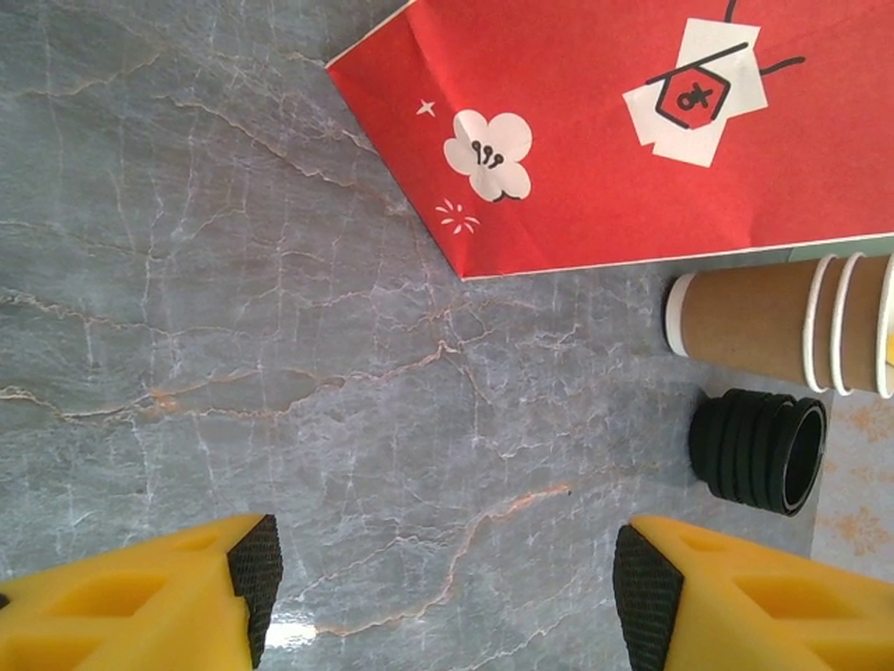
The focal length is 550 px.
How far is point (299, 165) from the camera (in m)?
0.211
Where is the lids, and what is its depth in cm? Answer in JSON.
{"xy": [759, 450], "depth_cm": 38.8}
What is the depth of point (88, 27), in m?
0.164
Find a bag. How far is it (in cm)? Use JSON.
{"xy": [629, 126], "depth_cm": 16.0}
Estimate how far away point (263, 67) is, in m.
0.199
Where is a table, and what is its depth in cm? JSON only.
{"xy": [280, 350], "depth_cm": 20.9}
